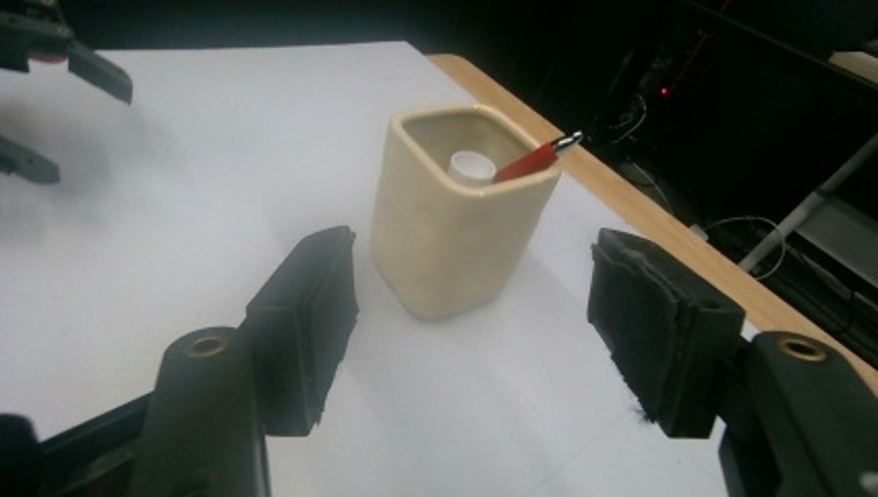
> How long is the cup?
Around 5.2 in.
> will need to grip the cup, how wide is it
Around 3.7 in.
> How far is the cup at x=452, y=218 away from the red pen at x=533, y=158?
Around 2.4 in.
